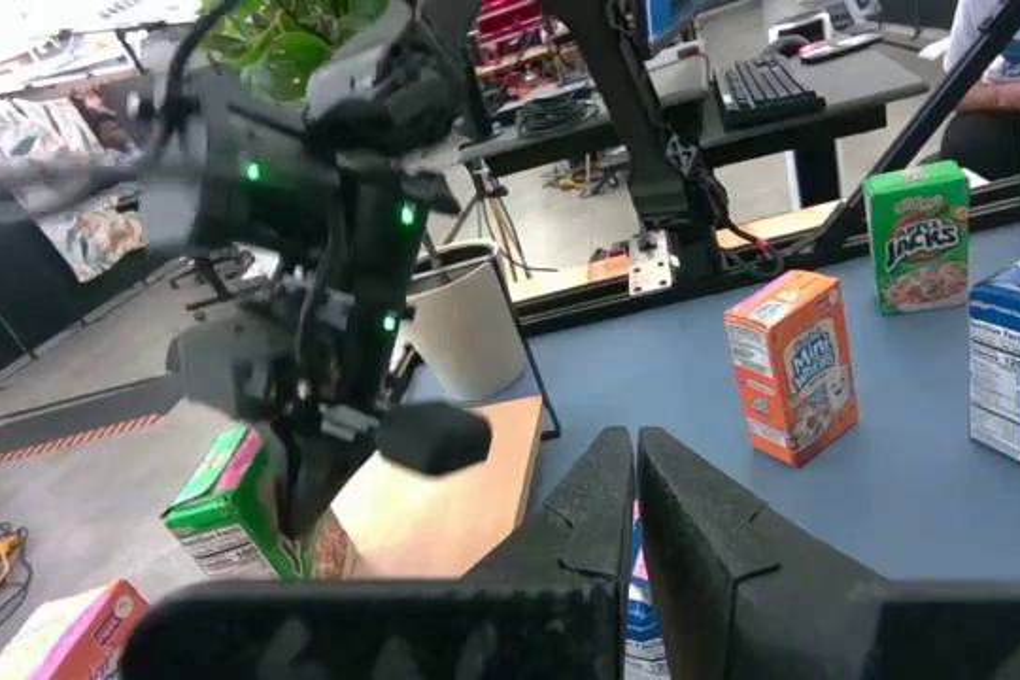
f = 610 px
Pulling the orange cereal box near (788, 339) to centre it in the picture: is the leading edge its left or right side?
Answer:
left
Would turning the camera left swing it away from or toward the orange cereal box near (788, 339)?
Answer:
away from
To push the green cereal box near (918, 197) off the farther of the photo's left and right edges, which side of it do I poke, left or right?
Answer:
right
